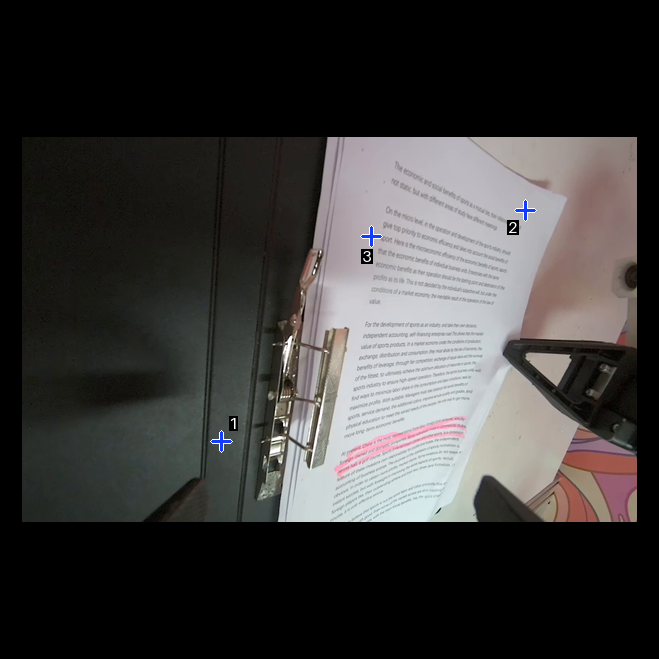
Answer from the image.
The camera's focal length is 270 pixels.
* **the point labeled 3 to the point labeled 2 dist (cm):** 15.7
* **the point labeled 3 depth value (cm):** 14.4
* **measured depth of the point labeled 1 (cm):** 13.3
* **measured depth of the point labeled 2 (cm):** 21.4
